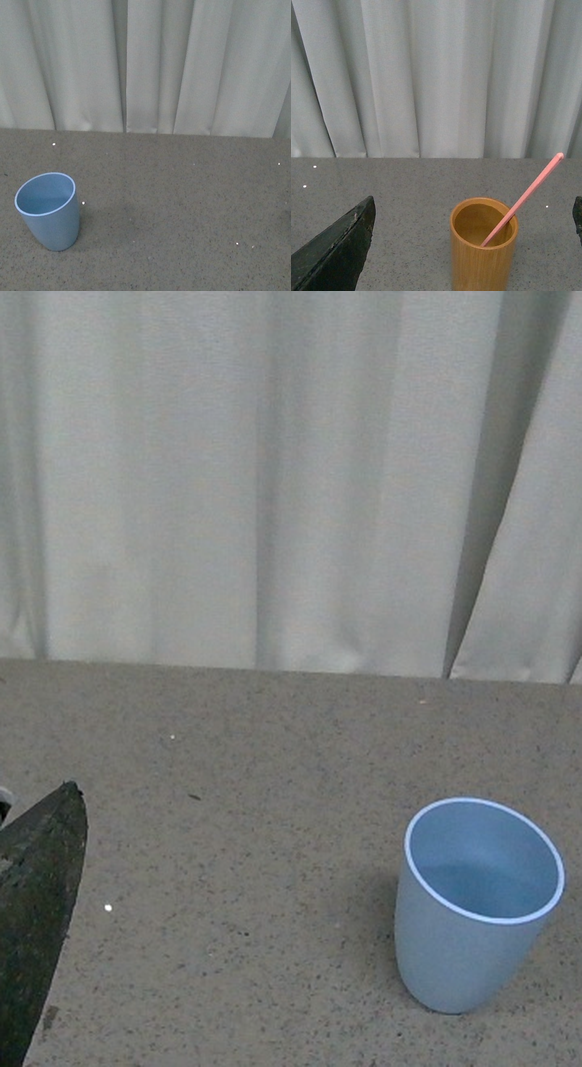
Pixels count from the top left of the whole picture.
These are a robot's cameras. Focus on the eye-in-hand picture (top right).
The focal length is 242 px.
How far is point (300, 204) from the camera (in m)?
0.490
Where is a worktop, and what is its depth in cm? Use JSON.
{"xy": [376, 181], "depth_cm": 55.1}
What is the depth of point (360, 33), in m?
0.503
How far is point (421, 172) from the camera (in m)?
0.580
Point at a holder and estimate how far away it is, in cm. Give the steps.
Pixel: (480, 267)
Opposite edges: (451, 244), (515, 244)
Apparent span = 515 - 451 = 64 px
Real span ~ 7.1 cm
Distance = focal length * real span / apparent span = 242 * 7.1 / 64 = 26.8 cm
